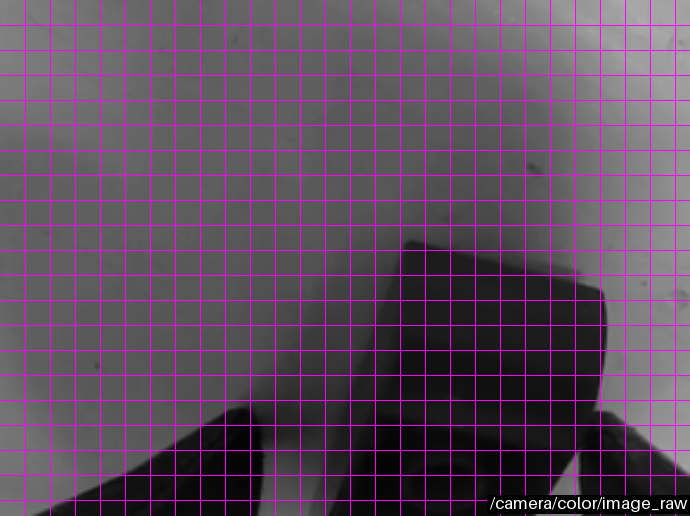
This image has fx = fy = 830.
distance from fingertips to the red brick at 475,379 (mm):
35
